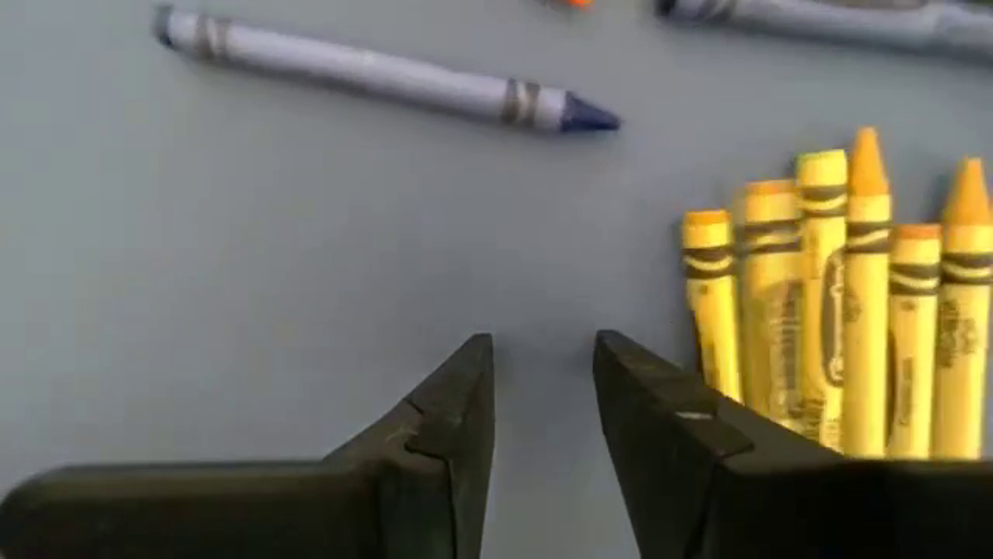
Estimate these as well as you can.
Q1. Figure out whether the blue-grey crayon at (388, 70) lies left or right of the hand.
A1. left

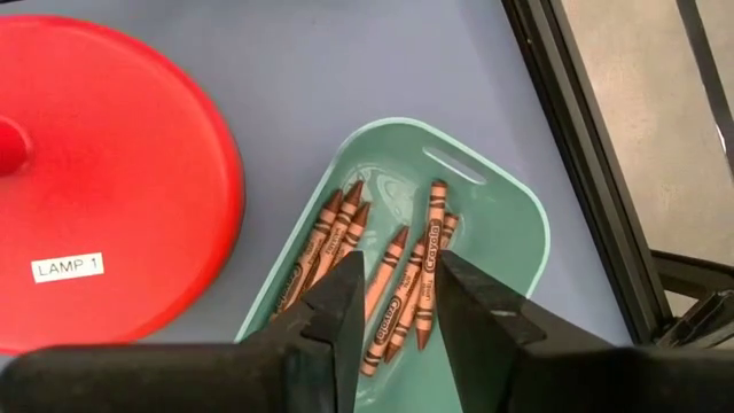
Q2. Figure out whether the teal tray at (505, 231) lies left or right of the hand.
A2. right

